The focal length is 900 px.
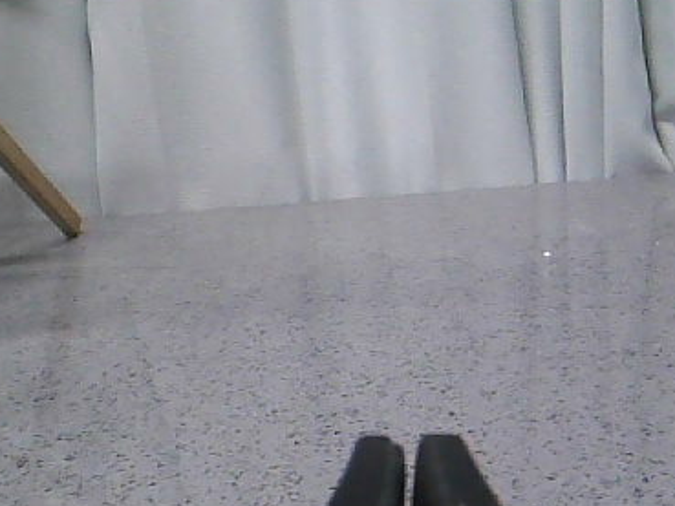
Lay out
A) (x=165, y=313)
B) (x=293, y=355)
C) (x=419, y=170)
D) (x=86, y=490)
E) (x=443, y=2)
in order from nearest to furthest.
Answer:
(x=86, y=490)
(x=293, y=355)
(x=165, y=313)
(x=443, y=2)
(x=419, y=170)

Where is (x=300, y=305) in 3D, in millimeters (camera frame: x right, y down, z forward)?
(-21, 31, 537)

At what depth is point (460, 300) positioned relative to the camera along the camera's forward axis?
0.517 metres

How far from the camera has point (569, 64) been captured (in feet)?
2.413

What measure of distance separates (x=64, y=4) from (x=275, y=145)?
0.201m

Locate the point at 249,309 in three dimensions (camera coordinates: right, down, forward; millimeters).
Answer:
(-52, 34, 540)

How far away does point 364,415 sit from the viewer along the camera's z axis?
1.286 ft

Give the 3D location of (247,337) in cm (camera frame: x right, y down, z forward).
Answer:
(-4.9, 4.6, 49.8)

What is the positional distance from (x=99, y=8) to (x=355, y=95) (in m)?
0.218

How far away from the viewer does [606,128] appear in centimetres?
74.8

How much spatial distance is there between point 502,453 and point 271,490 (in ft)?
0.291

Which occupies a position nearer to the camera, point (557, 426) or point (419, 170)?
point (557, 426)

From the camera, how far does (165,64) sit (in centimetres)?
76.2

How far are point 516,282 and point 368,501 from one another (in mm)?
450

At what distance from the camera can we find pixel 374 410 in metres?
0.395

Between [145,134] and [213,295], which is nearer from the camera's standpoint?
[213,295]

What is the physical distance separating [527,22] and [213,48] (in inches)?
10.41

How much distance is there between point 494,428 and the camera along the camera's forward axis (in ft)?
1.203

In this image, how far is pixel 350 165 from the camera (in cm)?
79.2

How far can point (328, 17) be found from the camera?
763 mm

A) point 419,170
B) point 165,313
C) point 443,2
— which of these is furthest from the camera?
point 419,170

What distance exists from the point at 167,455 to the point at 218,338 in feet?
0.413

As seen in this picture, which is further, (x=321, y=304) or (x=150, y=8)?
(x=150, y=8)
